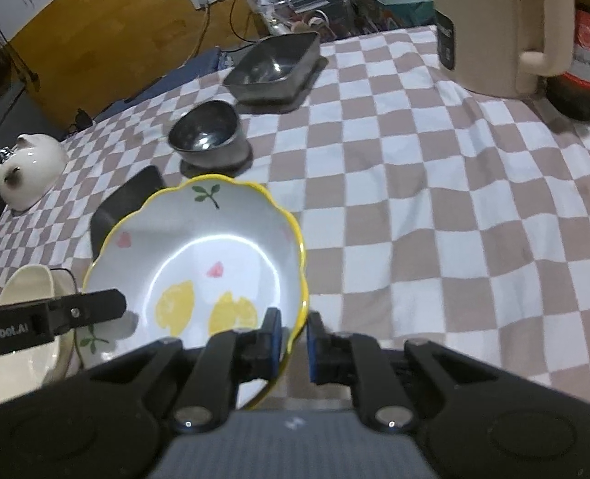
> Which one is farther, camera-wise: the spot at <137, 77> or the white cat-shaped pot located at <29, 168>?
The spot at <137, 77> is more distant.
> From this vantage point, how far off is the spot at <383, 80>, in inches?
The depth is 14.8 inches.
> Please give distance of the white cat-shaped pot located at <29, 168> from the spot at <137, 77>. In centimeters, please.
80.4 centimeters or so.
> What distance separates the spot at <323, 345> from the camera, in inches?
Looks like 3.9 inches.
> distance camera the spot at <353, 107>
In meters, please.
Maybe 0.364 meters.
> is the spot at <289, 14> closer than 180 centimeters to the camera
Yes.
